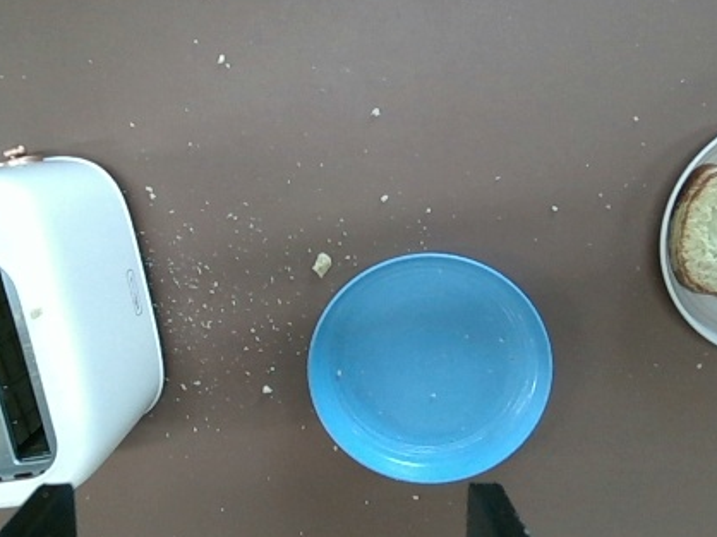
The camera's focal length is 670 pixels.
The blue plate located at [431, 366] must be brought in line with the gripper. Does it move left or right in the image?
left

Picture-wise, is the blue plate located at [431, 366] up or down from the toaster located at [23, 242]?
down

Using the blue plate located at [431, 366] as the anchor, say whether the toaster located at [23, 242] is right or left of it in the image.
left

